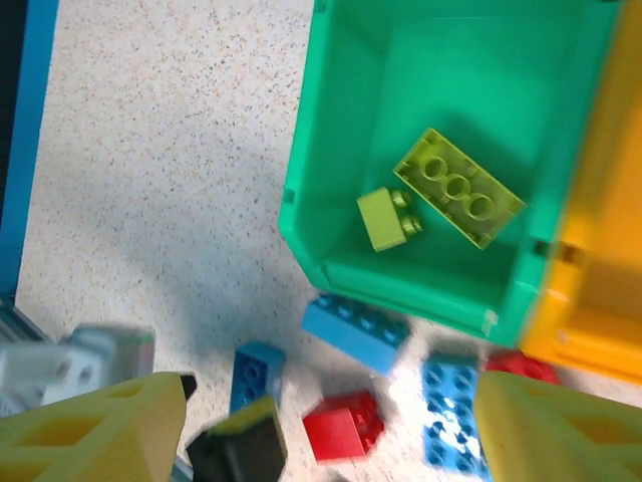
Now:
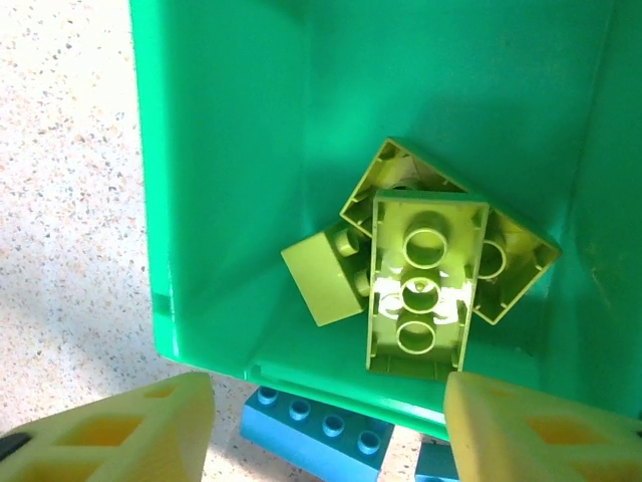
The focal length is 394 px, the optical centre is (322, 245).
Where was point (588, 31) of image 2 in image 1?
[553, 80]
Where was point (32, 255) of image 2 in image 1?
[155, 204]
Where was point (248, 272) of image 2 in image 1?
[332, 201]
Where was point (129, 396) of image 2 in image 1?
on the gripper
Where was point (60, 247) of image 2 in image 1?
[179, 198]
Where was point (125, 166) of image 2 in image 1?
[244, 142]
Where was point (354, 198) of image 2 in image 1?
[406, 163]
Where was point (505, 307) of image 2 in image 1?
[489, 238]
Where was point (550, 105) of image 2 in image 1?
[529, 121]
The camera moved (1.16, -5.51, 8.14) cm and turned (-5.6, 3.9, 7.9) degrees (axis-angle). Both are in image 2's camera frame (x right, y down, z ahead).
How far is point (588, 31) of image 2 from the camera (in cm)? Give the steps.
In image 1: (553, 80)
Lens distortion: small
Corrected for the turn = (553, 80) rotated by (5.6, -3.9, -7.9) degrees = (501, 10)
Parallax in x = 501 - 588 = -87 px
Pixels from centre = 501 - 322 = 179 px
Depth = (focal length * move right - pixels from centre * move ahead) / parallax = (394 * 1.16 - 179 * 8.14) / (-87) = (457.04 - 1457.06) / (-87) = -1000.02 / (-87) = 11.5 cm
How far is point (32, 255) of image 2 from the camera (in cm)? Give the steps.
In image 1: (155, 204)
Lens distortion: small
Corrected for the turn = (155, 204) rotated by (5.6, -3.9, -7.9) degrees = (113, 189)
Parallax in x = 113 - 32 = 81 px
Pixels from centre = 113 - 322 = -209 px
Depth = (focal length * move right - pixels from centre * move ahead) / parallax = (394 * 1.16 - (-209) * 8.14) / 81 = (457.04 - (-1701.26)) / 81 = 2158.3 / 81 = 26.6 cm
